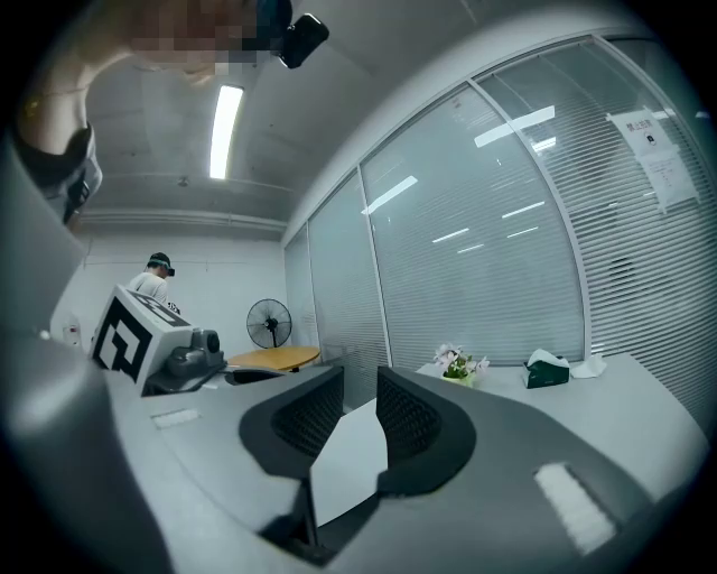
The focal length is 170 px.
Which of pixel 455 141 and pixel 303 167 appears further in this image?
pixel 303 167

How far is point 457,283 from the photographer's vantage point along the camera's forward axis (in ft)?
2.48

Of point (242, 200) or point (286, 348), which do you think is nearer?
point (286, 348)

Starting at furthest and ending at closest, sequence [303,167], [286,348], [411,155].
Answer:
[303,167] → [286,348] → [411,155]

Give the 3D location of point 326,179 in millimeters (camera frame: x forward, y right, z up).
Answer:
(1655, -379, 1154)

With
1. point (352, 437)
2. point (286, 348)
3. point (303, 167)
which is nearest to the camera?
point (352, 437)

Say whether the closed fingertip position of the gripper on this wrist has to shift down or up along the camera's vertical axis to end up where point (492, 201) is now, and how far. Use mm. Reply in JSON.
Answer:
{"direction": "up", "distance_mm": 433}

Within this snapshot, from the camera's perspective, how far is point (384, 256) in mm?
1108

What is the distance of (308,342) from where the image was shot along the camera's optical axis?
6.960 ft

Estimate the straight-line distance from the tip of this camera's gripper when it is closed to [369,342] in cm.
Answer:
119.6

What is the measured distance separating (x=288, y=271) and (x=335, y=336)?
1.60 metres

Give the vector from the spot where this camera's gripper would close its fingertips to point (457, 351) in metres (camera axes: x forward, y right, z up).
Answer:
(0.432, 0.354, -0.185)

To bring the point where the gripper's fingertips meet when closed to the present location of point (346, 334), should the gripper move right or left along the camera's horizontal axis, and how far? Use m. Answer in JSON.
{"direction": "left", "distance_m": 0.121}

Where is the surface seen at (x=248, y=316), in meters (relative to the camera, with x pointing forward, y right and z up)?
(2.319, -1.755, -0.486)

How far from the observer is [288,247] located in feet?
8.72

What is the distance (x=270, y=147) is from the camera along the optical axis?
1.85 metres

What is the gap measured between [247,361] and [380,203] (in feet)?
5.80

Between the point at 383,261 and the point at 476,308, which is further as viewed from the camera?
the point at 383,261

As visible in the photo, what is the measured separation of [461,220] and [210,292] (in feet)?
10.64

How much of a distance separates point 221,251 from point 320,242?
2.00m

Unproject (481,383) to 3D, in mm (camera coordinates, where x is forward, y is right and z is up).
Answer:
(516, 461, -379)

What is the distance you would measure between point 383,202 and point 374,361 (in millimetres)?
1152

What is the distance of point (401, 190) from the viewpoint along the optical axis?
98.0 centimetres

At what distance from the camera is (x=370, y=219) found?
119.9 cm

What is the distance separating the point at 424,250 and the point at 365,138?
1152 mm

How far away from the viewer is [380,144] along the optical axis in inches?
41.88

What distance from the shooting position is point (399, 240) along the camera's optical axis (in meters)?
1.02
